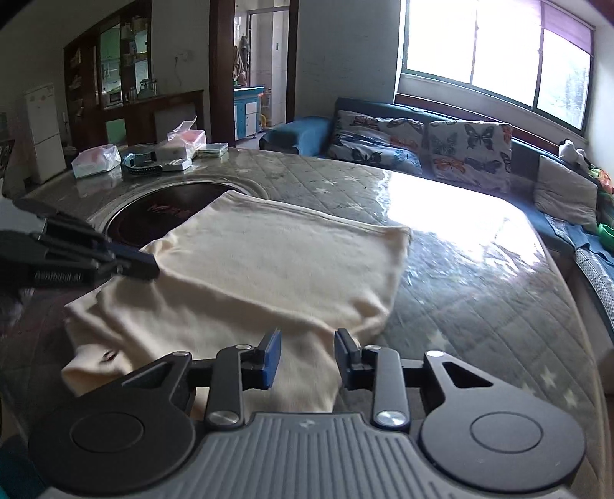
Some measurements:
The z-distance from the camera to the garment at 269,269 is 286 mm.
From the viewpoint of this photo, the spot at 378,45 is 1541 mm away.
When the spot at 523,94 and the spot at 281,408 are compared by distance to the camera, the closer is the spot at 281,408.
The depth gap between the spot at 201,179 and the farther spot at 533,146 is 987 mm.
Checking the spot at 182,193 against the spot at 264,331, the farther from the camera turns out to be the spot at 182,193.
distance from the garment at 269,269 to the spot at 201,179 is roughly 326 mm
